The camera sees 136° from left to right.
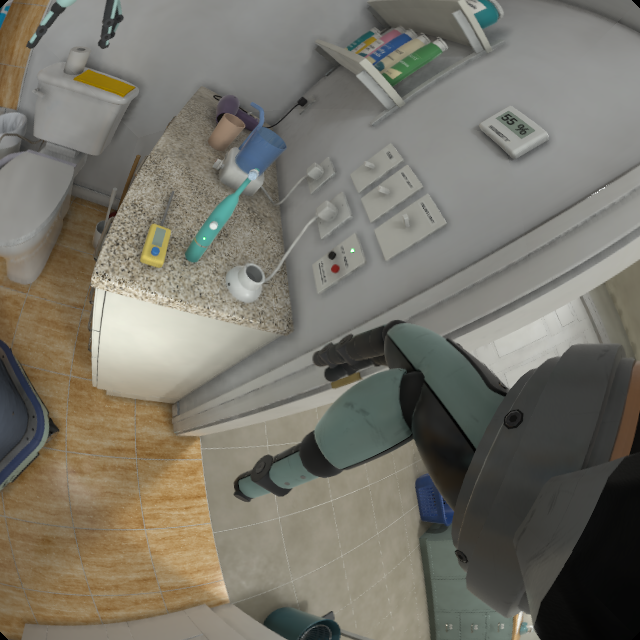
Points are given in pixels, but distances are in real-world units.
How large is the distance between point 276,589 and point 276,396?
1258mm

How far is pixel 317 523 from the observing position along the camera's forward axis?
1242 millimetres

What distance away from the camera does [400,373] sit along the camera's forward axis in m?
0.078

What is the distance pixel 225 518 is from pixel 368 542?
109.9 centimetres

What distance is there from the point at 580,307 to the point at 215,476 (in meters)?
3.107

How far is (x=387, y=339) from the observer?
107 millimetres

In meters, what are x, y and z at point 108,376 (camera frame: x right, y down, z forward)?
(-0.661, 0.177, 0.647)

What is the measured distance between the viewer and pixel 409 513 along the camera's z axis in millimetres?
1828

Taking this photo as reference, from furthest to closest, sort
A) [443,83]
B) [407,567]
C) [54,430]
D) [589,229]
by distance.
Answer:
[407,567] → [54,430] → [443,83] → [589,229]

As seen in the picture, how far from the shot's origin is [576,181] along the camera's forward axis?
0.679ft

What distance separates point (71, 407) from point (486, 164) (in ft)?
4.619

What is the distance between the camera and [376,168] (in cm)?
47.0

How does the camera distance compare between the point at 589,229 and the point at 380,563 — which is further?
the point at 380,563

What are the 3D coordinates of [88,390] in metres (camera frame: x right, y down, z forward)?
(-0.932, 0.284, 0.774)

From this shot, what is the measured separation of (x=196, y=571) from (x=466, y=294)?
4.495ft

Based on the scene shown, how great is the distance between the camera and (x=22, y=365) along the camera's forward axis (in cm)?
57.2

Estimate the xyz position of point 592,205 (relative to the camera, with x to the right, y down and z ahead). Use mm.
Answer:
(331, -139, 183)

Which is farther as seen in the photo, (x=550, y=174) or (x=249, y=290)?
(x=249, y=290)

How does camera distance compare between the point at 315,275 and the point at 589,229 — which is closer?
the point at 589,229

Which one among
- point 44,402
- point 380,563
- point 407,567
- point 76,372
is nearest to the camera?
point 44,402

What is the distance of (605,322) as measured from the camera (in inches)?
55.82

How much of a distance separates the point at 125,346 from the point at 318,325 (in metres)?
0.437

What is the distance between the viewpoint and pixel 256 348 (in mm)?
612
